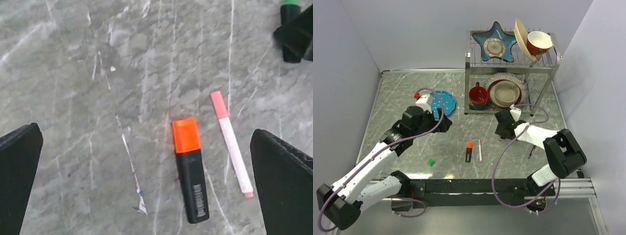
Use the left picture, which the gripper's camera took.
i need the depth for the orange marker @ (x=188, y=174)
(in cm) Approximately 36.8 centimetres.
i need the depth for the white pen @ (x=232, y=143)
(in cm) Approximately 40.1 centimetres.
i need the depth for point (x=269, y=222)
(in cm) Approximately 12.6 centimetres.
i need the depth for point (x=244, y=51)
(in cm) Approximately 42.7 centimetres.
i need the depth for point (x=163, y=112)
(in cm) Approximately 37.7 centimetres.
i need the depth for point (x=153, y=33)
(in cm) Approximately 37.9 centimetres.
